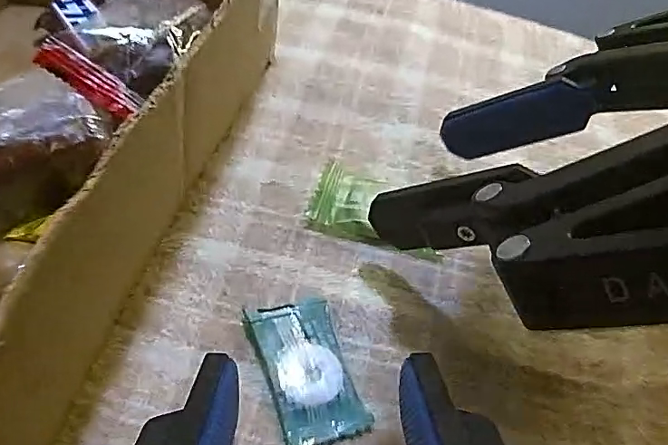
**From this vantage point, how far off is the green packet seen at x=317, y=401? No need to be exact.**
About 15 centimeters.

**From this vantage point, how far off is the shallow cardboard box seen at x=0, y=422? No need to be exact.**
About 10 centimeters.

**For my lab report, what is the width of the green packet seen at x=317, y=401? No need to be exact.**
About 2 centimeters.

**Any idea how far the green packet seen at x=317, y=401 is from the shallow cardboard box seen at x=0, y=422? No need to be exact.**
I'd say 8 centimeters.

